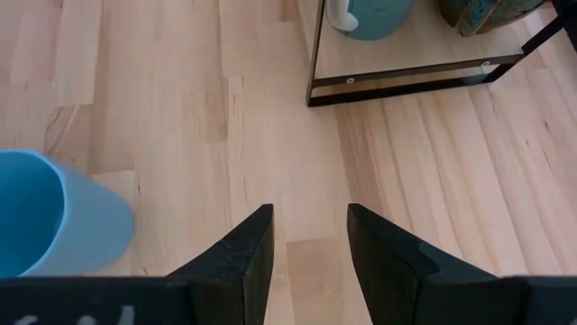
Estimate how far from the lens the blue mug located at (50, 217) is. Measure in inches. about 10.0 in
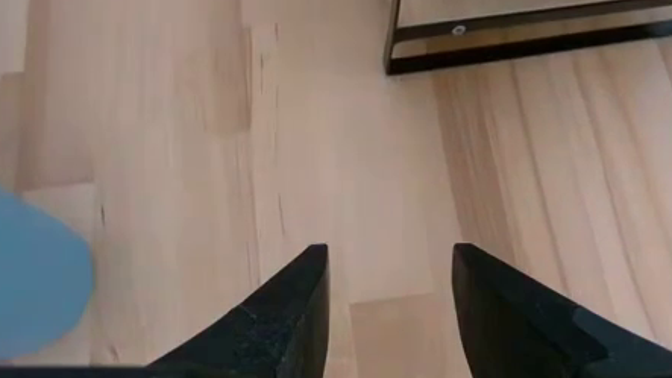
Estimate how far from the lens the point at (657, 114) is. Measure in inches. about 11.2 in
